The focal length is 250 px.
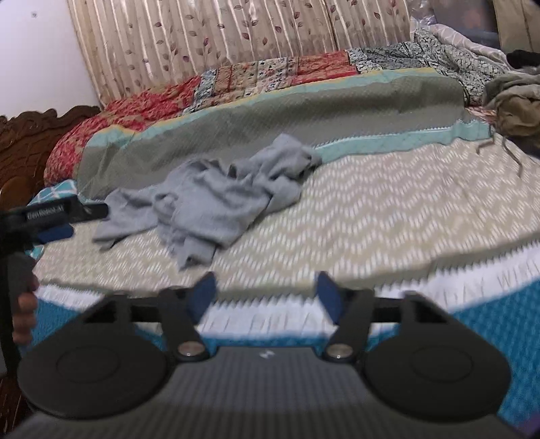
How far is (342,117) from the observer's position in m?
0.557

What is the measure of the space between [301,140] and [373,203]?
0.915ft

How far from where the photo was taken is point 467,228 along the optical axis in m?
0.221

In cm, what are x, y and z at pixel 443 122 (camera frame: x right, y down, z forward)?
(39.8, -21.1, 42.9)

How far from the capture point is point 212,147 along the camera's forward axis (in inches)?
25.96

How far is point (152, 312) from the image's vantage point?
0.077 metres

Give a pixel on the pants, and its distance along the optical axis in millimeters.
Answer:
[216,199], 355 millimeters

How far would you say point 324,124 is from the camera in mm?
562

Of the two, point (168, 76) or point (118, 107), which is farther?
point (168, 76)

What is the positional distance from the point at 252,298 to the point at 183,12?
1420 mm

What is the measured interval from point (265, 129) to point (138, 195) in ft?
1.142

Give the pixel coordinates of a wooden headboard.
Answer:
(30, 135)

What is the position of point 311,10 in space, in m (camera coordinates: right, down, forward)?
(0.229, -1.039, 0.933)

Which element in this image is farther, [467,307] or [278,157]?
[278,157]

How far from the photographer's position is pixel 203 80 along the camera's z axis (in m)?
0.958

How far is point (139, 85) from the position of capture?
121.3 cm

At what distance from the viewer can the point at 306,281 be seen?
0.827 ft

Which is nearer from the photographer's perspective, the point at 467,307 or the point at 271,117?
the point at 467,307

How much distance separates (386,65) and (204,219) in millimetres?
732
